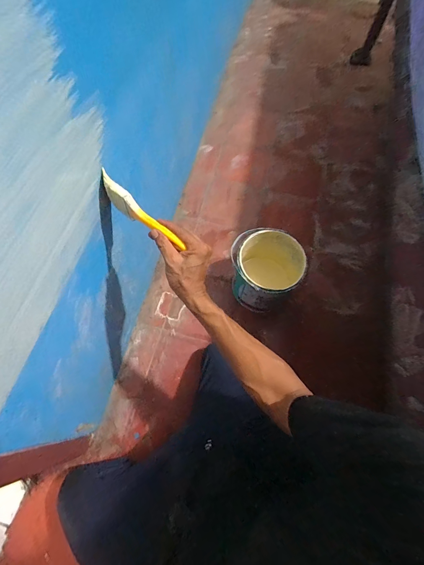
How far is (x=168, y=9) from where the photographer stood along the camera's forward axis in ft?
2.288

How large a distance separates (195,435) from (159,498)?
0.386ft

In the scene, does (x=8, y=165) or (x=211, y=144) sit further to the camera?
(x=211, y=144)

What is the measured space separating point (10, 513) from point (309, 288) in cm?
99.5

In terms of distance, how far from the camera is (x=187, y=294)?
18.22 inches

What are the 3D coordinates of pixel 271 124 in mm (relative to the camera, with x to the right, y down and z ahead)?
(248, -661, 1223)

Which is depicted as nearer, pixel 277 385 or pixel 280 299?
pixel 277 385

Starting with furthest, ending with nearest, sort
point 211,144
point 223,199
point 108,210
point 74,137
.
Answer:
point 211,144 > point 223,199 > point 108,210 > point 74,137

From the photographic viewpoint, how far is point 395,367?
1.536 feet

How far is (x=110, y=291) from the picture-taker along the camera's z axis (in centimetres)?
64.9

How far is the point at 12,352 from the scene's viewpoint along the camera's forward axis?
1.290 ft

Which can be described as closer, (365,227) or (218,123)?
(365,227)

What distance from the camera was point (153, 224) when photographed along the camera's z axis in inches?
18.68

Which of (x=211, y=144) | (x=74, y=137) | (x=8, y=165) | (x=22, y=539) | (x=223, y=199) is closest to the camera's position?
(x=8, y=165)

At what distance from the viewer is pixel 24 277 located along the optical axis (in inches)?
15.13

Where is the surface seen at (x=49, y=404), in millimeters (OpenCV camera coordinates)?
(-284, 213, 511)

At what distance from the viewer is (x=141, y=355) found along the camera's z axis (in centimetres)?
83.9

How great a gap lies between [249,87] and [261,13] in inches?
23.51

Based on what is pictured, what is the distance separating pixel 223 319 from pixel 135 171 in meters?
0.394

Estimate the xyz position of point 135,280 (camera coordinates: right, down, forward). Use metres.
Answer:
(-0.202, -0.006, 0.778)

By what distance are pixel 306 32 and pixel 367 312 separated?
1356 mm

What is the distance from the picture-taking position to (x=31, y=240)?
382 millimetres

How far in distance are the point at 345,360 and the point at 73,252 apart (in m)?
0.778
